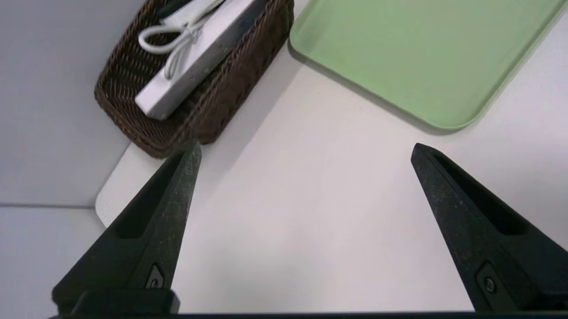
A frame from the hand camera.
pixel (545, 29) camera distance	29.2 cm.
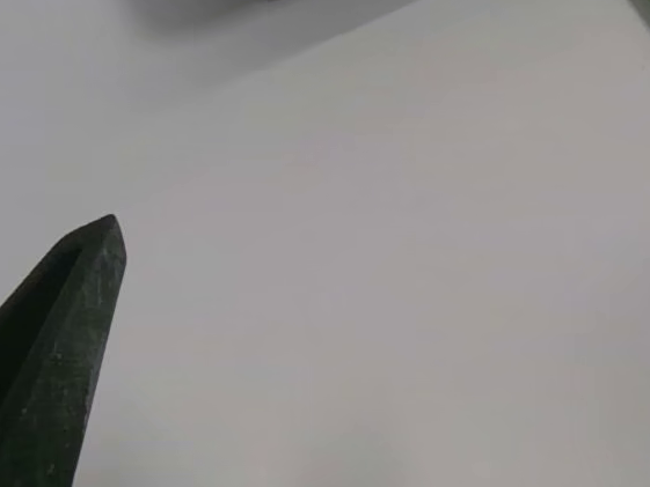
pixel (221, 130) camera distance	42.6 cm.
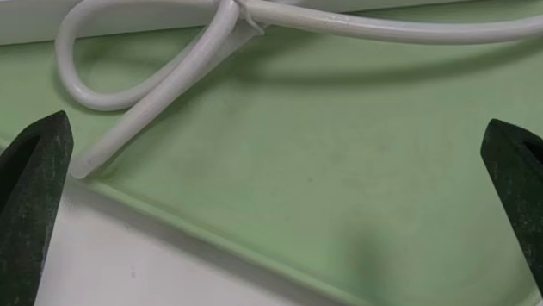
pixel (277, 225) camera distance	17.9 cm.
